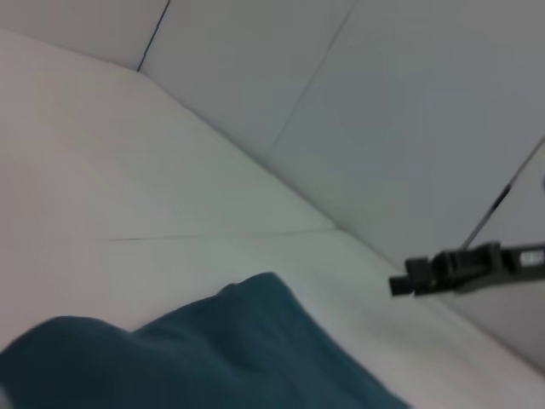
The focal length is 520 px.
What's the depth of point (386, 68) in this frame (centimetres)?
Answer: 83.8 centimetres
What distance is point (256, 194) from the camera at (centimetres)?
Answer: 81.3 centimetres
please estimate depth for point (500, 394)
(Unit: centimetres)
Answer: 60.6 centimetres
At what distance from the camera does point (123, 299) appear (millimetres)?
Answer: 409 millimetres
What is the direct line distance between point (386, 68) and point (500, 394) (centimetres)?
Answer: 50.3 centimetres
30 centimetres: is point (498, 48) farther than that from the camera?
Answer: Yep
